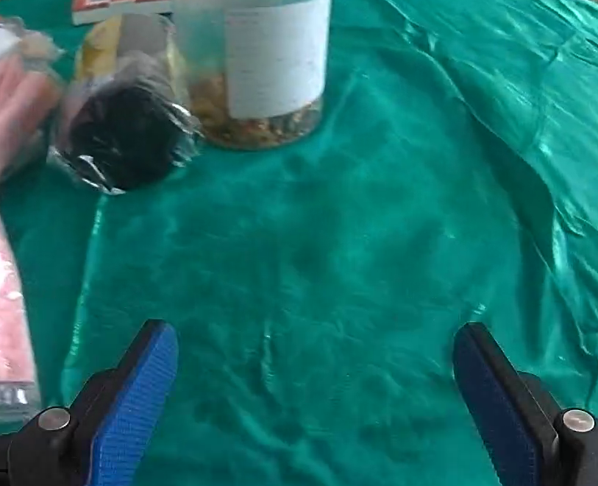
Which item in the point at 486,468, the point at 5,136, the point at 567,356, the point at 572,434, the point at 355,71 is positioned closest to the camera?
the point at 572,434

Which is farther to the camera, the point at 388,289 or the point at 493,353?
the point at 388,289

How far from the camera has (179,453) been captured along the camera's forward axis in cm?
13.1

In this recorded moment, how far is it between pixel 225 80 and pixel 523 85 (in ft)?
0.764

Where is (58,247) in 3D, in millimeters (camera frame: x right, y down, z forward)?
(-108, 3, 184)

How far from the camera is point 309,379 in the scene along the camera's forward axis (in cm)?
15.0

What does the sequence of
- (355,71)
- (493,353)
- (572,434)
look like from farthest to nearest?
(355,71), (493,353), (572,434)

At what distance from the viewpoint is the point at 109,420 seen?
0.247ft

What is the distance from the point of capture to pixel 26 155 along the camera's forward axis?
20.6 centimetres

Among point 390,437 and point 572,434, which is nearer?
point 572,434

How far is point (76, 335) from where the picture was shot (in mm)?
156

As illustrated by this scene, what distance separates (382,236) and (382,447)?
0.093m

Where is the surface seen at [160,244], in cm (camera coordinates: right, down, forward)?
(-5.9, 0.1, 18.8)

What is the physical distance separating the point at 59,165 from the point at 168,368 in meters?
0.125

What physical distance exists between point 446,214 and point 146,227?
0.451ft

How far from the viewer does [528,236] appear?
0.197 meters

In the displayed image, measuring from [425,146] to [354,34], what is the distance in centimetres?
15.1

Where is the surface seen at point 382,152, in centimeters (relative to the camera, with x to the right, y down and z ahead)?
(4.4, -4.8, 23.6)

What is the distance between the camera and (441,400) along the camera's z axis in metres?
0.145

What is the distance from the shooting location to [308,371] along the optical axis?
6.00 inches

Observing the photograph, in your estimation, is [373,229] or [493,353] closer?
[493,353]

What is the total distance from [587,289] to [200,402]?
169 mm

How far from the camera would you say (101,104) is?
0.175 metres
